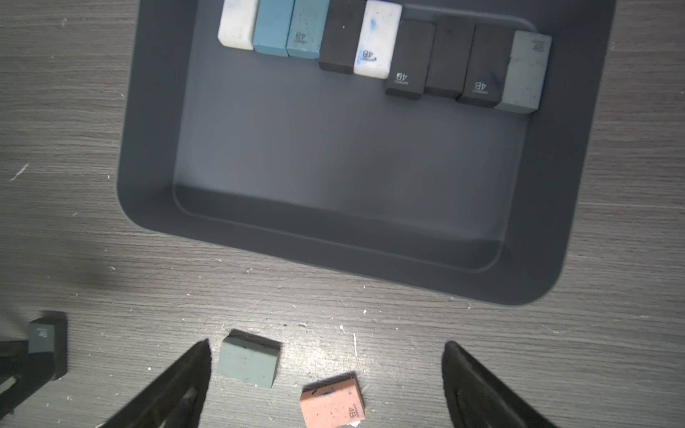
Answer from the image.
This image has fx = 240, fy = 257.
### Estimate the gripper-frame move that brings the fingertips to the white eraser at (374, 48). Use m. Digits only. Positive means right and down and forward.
[0.028, -0.110, 0.132]

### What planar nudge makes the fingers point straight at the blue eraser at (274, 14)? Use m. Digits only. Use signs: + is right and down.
[-0.042, -0.131]

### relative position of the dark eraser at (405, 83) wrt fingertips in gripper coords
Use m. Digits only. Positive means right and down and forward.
[0.049, -0.090, 0.121]

